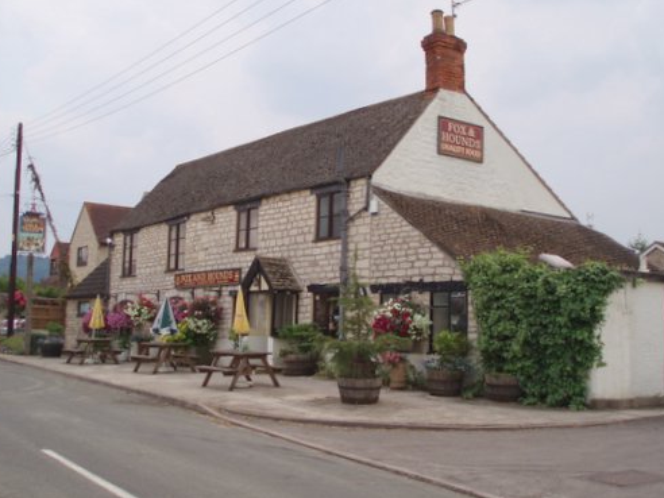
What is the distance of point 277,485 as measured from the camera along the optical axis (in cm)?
787

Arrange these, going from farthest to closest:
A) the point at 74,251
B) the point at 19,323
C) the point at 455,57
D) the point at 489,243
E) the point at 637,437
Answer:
the point at 74,251
the point at 19,323
the point at 455,57
the point at 489,243
the point at 637,437

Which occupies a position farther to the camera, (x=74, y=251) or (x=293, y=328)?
(x=74, y=251)

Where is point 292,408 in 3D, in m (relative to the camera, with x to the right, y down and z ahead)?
(-0.70, 2.82, 14.08)

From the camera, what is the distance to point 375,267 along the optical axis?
19.9 meters

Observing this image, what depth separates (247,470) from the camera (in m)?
8.60

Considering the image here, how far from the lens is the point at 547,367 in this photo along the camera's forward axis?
48.9 feet

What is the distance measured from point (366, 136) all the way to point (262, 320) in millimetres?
6260

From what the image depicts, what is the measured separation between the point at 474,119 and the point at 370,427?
13228 mm

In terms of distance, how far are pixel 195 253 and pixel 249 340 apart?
18.4 ft

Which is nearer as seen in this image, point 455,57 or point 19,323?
point 455,57

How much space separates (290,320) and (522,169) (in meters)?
8.53

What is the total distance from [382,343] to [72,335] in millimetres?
25270

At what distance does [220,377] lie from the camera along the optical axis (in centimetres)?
2061

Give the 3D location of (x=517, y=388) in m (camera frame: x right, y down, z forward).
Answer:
(3.58, 2.68, 15.29)

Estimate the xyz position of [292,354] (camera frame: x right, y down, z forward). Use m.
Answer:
(-1.05, 2.78, 20.99)

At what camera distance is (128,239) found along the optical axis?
32.9 metres

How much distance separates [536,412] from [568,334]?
1.56 meters

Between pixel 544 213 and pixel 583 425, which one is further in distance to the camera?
pixel 544 213

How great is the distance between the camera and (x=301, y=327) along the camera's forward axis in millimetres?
21271

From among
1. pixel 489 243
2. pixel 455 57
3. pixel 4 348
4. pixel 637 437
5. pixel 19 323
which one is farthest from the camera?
pixel 19 323

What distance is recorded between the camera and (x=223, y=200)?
87.3 ft

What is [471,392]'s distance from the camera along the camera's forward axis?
1592 cm
